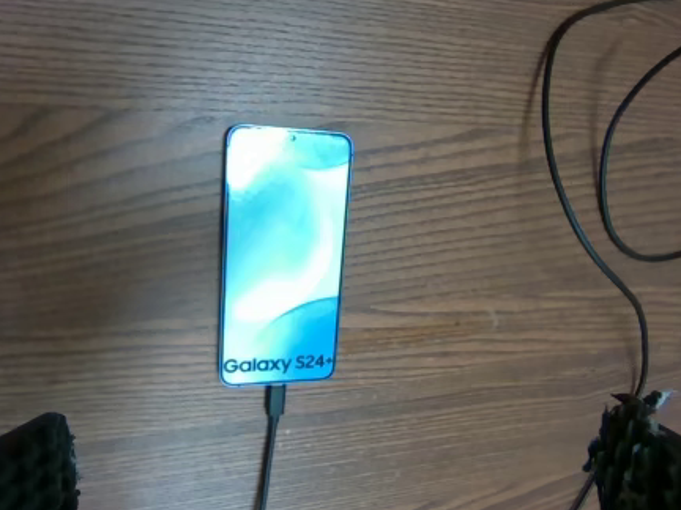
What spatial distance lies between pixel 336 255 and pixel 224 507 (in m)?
0.19

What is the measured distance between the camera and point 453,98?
0.34 meters

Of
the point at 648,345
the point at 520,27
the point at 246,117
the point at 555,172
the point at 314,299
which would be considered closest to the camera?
the point at 246,117

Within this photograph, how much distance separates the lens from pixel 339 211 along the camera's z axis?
31.6 cm

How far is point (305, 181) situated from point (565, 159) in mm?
200

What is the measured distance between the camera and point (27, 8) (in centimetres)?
24.7

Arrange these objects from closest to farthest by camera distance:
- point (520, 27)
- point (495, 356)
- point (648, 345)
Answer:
point (520, 27) < point (495, 356) < point (648, 345)

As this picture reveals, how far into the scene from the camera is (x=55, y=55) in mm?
256

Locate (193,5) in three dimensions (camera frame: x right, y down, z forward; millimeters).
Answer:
(-80, -135, 273)

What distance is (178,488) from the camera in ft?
1.06

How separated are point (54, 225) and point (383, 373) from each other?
22.9cm

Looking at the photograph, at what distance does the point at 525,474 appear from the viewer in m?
0.43

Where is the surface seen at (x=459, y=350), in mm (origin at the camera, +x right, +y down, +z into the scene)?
(87, 70, 380)

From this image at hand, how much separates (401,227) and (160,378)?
180mm

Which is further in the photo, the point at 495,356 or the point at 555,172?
the point at 495,356

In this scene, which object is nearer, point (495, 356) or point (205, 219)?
point (205, 219)

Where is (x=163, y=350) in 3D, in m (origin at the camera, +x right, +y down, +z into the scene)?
(-0.107, 0.057, 0.304)

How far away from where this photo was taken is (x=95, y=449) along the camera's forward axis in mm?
301

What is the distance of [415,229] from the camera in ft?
1.14

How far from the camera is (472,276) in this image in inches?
14.58

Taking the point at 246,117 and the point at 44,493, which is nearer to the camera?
the point at 44,493

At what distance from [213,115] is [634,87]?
1.003ft

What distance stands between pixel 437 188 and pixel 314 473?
216mm
